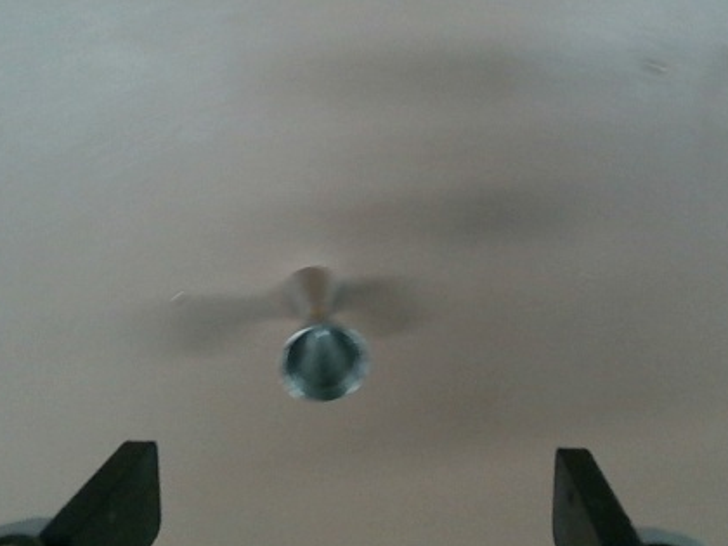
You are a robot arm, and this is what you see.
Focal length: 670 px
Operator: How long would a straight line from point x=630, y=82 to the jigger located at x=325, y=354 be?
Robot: ~11.6 in.
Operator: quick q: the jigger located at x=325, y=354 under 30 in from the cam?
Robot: Yes.
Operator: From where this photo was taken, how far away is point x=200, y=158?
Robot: ~17.8 in.
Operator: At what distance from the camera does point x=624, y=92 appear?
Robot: ~18.6 in.
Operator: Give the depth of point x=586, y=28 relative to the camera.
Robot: ~17.9 in.
